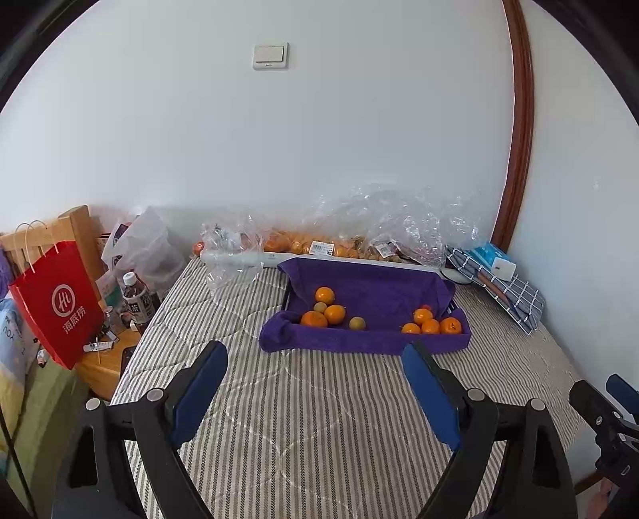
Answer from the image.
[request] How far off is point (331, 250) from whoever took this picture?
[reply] approx. 58.6 cm
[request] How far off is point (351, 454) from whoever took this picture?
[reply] approx. 22.6 cm
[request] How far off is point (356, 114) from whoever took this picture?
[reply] approx. 51.9 cm
